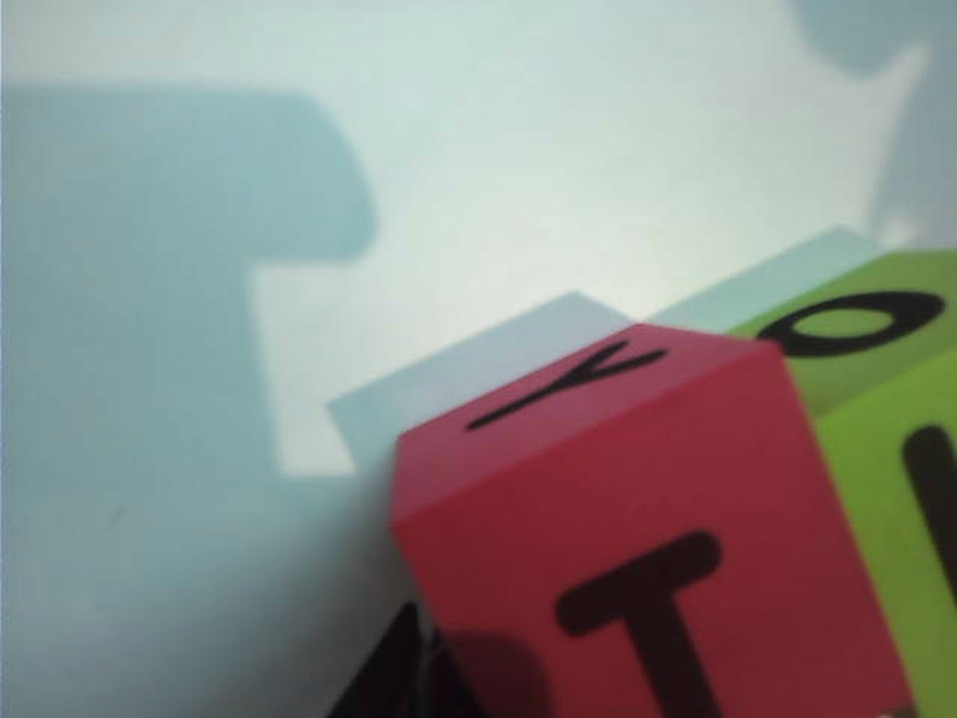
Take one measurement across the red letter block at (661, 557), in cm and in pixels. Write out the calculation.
True span ≈ 4.6 cm
Opposite edges: (449, 642), (833, 490)
Span in the image = √((833 - 449)² + (642 - 490)²) = 413 px
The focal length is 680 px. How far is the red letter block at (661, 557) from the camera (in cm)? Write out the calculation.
Depth = focal length · true span / span in the image = 680 · 4.6 / 413 = 7.6 cm
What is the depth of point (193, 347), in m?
0.122
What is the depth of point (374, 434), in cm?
12.7
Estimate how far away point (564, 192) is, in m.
0.126
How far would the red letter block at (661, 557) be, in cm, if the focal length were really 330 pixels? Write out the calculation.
Depth = focal length · true span / span in the image = 330 · 4.6 / 413 = 3.7 cm
